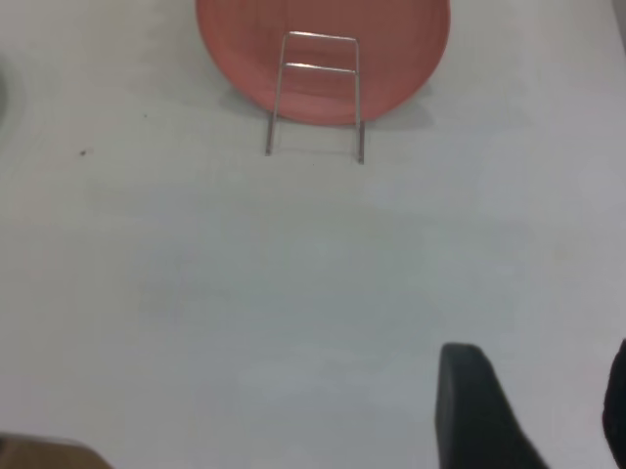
- Which one is deeper in the image, the point at (x=33, y=259) or the point at (x=361, y=54)?
= point at (x=361, y=54)
- Give the depth of the point at (x=183, y=408) relative to the camera. Use meters. No need to be exact. Number only.
= 0.42
- Find the depth of the point at (x=224, y=266). Use meters. No need to be exact. Number only.
= 0.48
